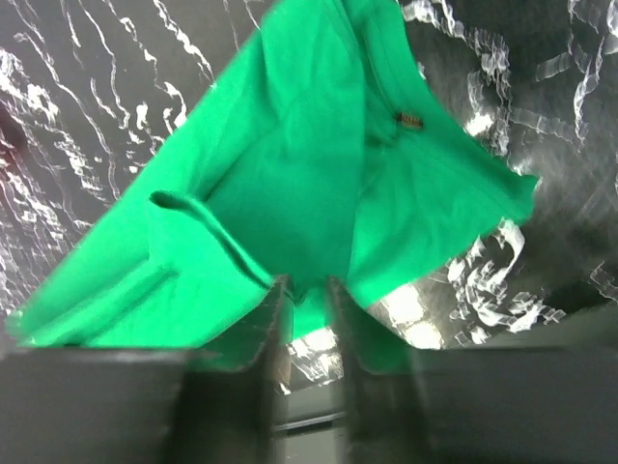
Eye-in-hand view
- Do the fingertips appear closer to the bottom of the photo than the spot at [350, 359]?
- no
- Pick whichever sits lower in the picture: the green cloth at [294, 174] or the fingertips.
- the fingertips
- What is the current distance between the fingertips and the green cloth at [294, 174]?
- 12.4cm
